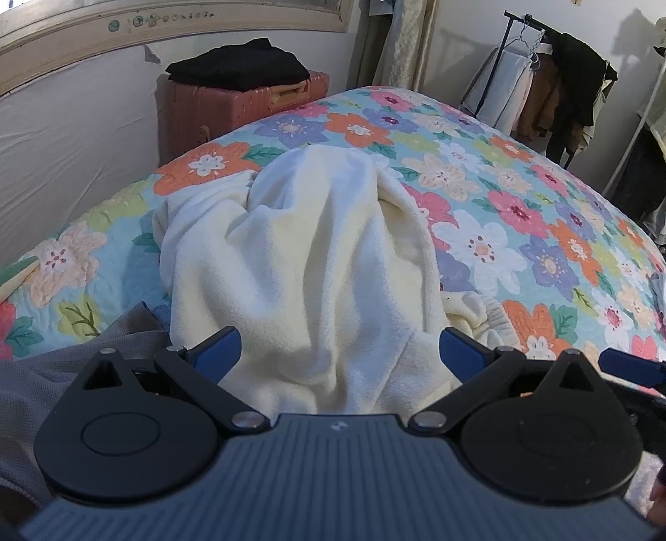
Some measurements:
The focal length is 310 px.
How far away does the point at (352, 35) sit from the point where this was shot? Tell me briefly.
Close to 53 inches.
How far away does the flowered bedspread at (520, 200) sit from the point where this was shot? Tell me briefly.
Close to 24 inches.
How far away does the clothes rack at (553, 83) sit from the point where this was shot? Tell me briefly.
Close to 39 inches.
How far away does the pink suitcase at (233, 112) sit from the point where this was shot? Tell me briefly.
Close to 24 inches.
